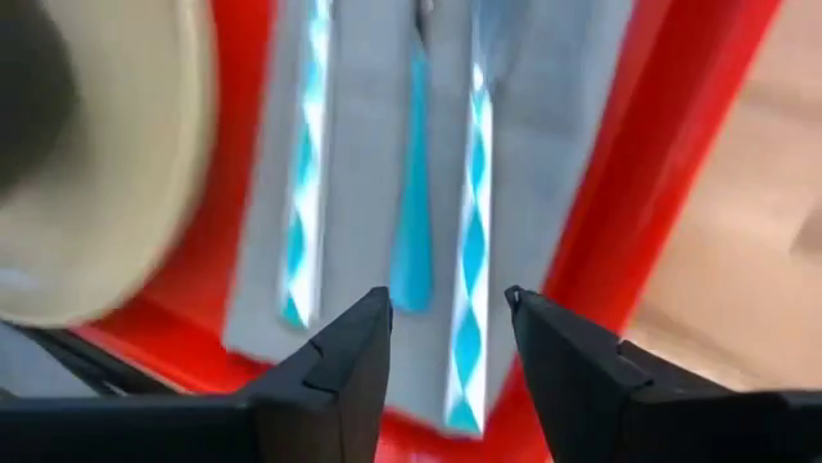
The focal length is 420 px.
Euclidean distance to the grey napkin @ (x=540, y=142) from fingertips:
66 millimeters
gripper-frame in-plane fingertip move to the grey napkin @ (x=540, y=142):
31 millimeters right, 35 millimeters up
